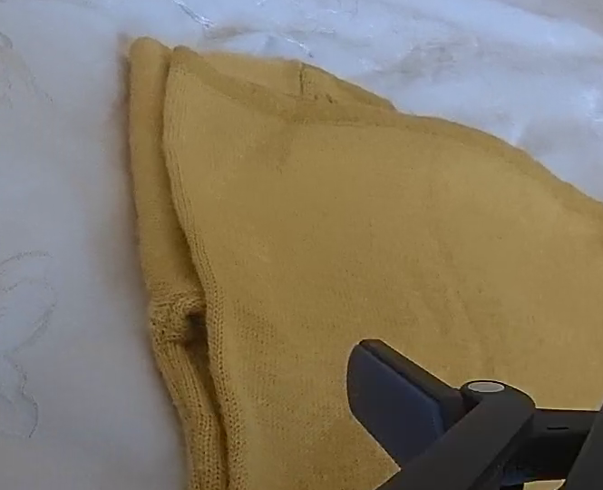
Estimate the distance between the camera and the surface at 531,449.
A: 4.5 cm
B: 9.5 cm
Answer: B
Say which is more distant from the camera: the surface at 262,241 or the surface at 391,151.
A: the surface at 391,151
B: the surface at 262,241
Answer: A
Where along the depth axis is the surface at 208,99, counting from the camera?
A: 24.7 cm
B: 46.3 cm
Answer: A
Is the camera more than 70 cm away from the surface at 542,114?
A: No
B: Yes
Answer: A
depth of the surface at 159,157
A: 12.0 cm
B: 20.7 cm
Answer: B
